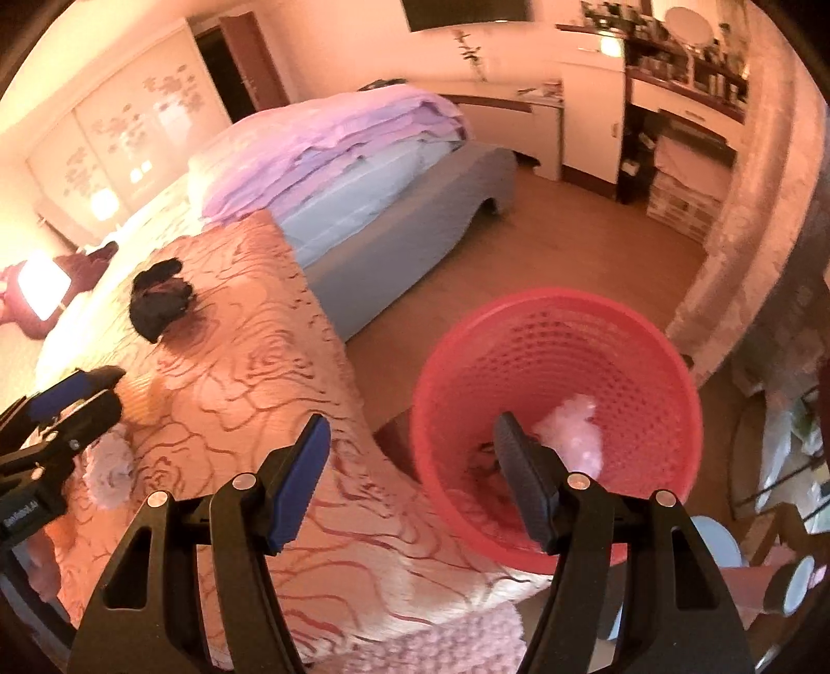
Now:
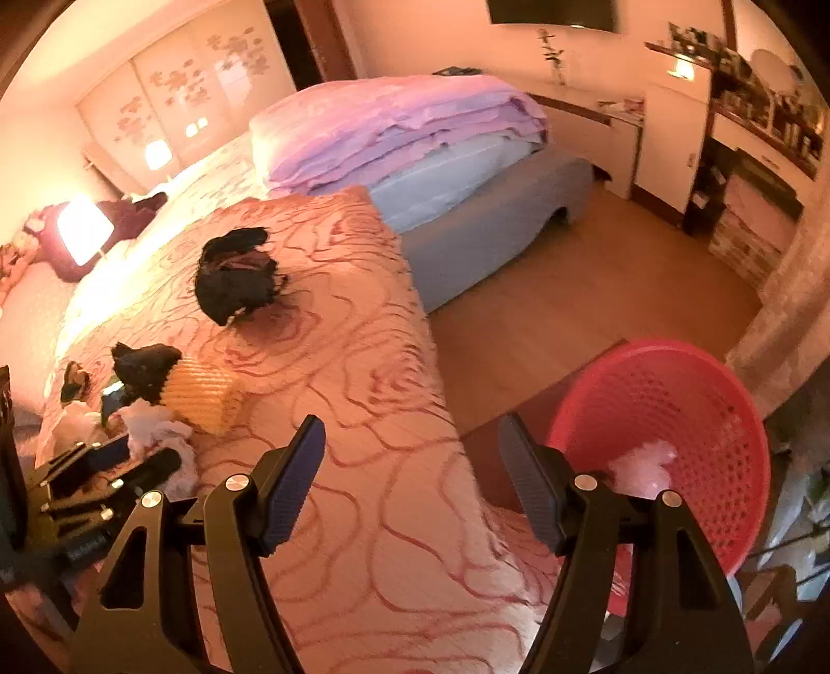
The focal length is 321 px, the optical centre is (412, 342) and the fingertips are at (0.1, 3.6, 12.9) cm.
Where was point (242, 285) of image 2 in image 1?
[159, 306]
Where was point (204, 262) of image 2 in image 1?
[133, 293]
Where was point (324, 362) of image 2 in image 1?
[219, 355]
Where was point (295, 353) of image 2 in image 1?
[201, 353]
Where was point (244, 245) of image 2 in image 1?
[165, 275]
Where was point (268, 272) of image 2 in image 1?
[184, 294]
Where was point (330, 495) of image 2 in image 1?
[220, 454]
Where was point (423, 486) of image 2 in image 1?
[280, 437]
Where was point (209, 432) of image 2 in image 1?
[141, 424]
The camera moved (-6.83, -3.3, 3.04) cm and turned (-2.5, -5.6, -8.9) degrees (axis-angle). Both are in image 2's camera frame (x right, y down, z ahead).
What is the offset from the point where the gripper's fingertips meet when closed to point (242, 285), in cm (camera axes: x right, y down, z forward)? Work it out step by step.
In image 1: (159, 306)
Lens distortion: too large to triangulate
Depth by eye ≈ 19.3 cm
Right of the camera ≈ -11.6 cm
Down from the camera ≈ -3.9 cm
Offset = (right, down, depth) - fingertips = (-11.6, -3.9, 19.3) - (0.1, 3.6, 12.9) = (-11.7, -7.5, 6.4) cm
Between the fingers? no
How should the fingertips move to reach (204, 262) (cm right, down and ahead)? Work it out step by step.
In image 1: (133, 293)
Lens distortion: too large to triangulate
Depth by eye ≈ 19.9 cm
Right of the camera ≈ -15.8 cm
Down from the camera ≈ -6.1 cm
Offset = (right, down, depth) - fingertips = (-15.8, -6.1, 19.9) - (0.1, 3.6, 12.9) = (-15.9, -9.7, 7.0) cm
Between the fingers? no
